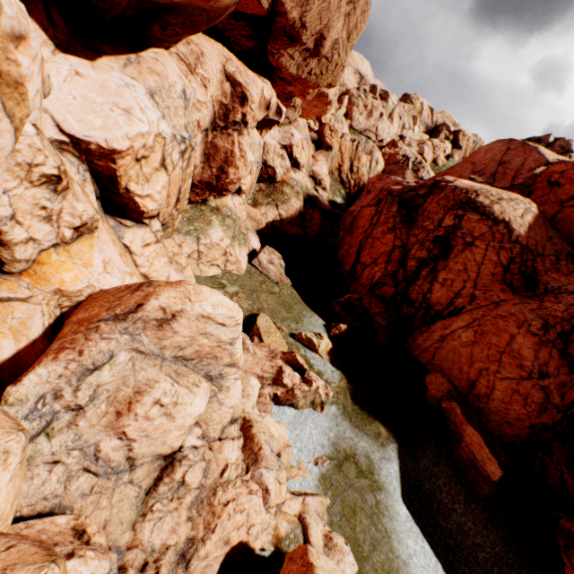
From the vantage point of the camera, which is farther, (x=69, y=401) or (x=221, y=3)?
(x=221, y=3)

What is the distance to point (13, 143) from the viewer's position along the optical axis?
618cm

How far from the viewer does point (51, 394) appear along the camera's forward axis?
19.5 ft

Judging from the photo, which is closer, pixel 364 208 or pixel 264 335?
pixel 264 335

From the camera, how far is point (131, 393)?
655 cm

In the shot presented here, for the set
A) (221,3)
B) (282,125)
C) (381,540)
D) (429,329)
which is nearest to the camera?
(221,3)

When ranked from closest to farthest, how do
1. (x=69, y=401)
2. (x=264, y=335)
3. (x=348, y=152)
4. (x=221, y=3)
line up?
(x=69, y=401) → (x=221, y=3) → (x=264, y=335) → (x=348, y=152)

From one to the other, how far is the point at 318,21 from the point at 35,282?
21.6m

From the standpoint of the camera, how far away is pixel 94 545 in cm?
462

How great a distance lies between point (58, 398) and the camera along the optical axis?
5.99 meters

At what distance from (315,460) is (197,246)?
43.2 feet

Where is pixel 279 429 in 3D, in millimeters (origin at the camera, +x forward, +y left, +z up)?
(12375, 329, -6129)

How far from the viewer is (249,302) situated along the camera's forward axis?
1864cm

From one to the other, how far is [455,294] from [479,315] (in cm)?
199

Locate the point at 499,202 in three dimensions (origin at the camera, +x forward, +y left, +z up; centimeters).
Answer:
(1992, -1472, 588)

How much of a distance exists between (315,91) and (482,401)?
1134 inches

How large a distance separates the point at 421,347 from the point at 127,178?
67.5 ft

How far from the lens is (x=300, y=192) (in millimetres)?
30812

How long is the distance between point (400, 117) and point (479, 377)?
6257 cm

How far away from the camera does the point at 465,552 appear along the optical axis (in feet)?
37.3

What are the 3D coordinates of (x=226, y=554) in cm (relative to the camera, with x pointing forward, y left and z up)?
(760, 160, -709)

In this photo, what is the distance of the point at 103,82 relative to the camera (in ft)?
27.9
